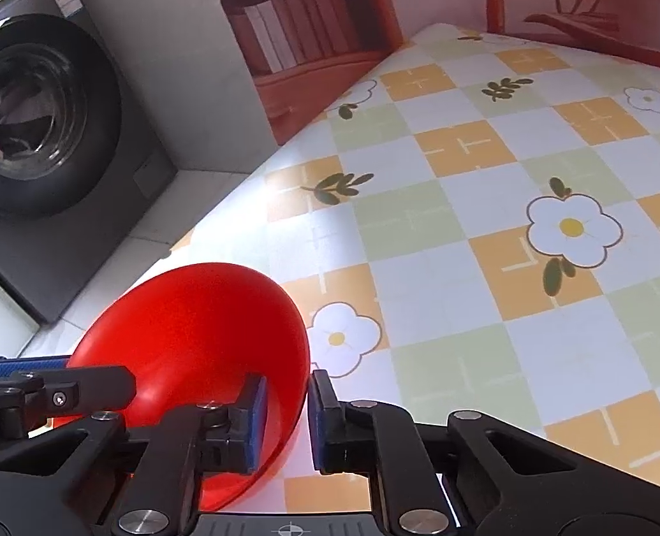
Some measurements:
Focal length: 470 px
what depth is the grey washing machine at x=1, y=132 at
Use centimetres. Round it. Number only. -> 93
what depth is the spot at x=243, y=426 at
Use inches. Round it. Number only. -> 4
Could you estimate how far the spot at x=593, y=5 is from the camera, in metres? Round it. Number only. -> 0.39
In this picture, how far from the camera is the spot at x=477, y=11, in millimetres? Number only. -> 459
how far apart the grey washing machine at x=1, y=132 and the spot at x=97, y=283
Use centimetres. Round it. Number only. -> 47
